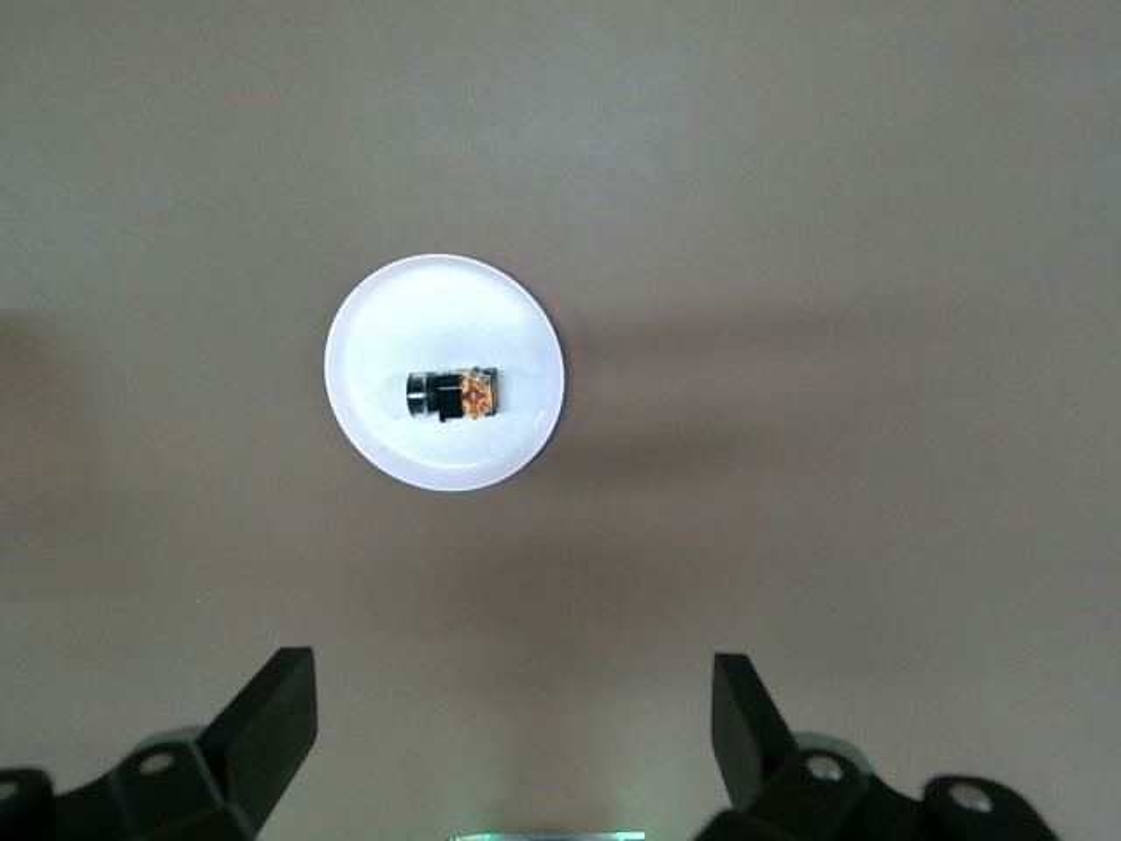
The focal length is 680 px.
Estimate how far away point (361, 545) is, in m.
0.57
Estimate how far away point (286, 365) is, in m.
0.54
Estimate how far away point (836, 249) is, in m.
0.48
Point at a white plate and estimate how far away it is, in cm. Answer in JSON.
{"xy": [430, 310], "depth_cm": 50.9}
